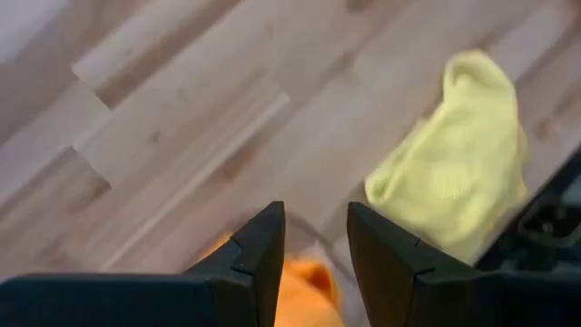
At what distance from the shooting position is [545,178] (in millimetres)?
290

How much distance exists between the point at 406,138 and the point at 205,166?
0.179 metres

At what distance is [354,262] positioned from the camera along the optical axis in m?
0.096

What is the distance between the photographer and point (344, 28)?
0.850ft

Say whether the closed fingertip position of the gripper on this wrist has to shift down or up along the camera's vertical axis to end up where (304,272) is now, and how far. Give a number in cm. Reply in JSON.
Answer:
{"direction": "down", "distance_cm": 5.0}

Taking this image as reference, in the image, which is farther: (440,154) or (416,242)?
(440,154)

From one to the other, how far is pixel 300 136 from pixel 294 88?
4.2cm

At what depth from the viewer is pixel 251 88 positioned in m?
0.247

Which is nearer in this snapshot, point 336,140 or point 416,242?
point 416,242

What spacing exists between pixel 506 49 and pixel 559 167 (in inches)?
5.14

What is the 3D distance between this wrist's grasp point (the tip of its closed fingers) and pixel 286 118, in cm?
15.4

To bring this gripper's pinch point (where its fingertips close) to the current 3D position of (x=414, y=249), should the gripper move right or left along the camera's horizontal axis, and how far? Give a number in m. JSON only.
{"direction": "right", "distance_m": 0.019}

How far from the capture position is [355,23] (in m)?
0.261

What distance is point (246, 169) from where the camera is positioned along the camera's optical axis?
0.807 feet

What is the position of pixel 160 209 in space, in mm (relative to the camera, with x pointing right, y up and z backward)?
(-106, -35, -236)

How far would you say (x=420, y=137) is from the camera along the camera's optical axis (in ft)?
0.812

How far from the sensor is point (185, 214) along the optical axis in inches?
9.39

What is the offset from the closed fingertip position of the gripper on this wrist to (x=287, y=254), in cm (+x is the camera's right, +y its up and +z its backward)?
(-1.5, -5.7, -14.1)

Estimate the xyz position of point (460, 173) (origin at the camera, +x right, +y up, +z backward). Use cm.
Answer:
(13.8, -0.6, -23.9)

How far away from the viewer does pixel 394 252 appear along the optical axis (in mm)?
69

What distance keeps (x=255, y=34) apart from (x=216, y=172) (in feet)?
0.393

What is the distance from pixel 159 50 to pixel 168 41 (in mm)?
10

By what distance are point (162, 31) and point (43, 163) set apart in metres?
0.137

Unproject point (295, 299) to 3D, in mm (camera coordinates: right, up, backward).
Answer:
(2, -78, -171)
